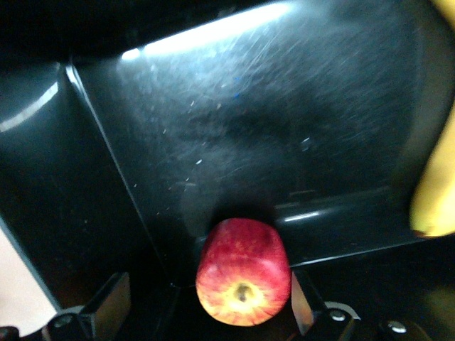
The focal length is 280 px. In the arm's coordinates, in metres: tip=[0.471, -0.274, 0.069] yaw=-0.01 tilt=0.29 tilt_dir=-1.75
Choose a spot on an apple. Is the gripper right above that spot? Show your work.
Apple: pixel (243, 272)
Where the gripper would land: (215, 257)
Offset right in the image ≈ 0.018 m
Offset up in the image ≈ -0.007 m
Image right, in the arm's axes = (cos(yaw), sin(yaw)) = (cos(-0.01), sin(-0.01)) = (1.000, -0.010)
Image up, in the arm's axes = (-sin(yaw), cos(yaw)) = (0.010, 1.000)
Move = offset right · image right + offset up · image up = 0.018 · (1.000, -0.010) + (-0.007) · (0.010, 1.000) = (0.018, -0.007) m
New position = tip + move = (0.471, -0.274) + (0.018, -0.007) = (0.489, -0.281) m
Length of the move = √(0.018² + (-0.007)²) = 0.019 m
Lined up (within 0.02 m)? 0.019 < 0.02, so yes
